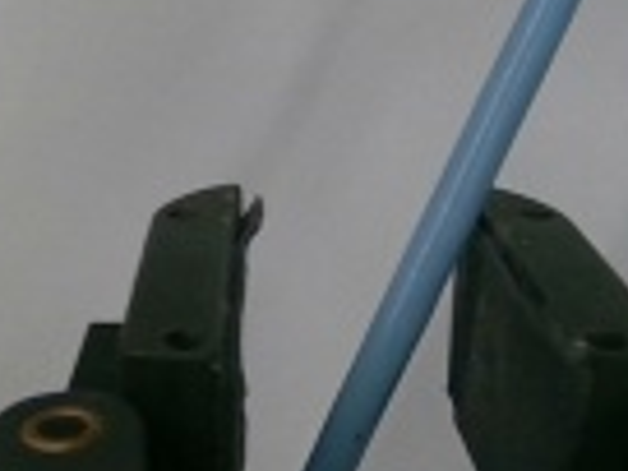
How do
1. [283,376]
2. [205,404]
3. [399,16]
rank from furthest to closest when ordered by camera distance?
[399,16], [283,376], [205,404]

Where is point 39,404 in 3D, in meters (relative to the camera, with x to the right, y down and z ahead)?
(-0.021, 0.013, 0.074)

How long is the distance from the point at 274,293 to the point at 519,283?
0.08m

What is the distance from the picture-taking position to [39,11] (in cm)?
19.9

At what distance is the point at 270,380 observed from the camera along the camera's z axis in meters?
0.16

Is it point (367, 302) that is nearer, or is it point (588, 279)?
point (588, 279)

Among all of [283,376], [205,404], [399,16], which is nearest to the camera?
[205,404]

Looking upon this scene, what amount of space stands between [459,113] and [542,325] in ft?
0.31

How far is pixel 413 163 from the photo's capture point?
0.17 m

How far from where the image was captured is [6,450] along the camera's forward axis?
69 mm

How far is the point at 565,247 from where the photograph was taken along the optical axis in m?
0.09

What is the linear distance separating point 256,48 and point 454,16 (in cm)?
3.6

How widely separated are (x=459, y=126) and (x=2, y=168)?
8.5cm

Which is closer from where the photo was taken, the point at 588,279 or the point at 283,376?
the point at 588,279

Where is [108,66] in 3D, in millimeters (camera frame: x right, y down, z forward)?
(-40, -33, 190)

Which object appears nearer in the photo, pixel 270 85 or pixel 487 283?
pixel 487 283

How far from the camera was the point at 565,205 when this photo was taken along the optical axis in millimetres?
162

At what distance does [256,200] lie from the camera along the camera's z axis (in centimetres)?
17.2

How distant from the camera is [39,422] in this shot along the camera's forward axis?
73mm

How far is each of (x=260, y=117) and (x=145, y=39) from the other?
0.100 feet

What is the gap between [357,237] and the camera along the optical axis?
0.17 meters

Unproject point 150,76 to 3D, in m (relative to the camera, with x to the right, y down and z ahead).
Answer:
(-0.031, -0.030, 0.187)

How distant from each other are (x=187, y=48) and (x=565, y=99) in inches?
2.74
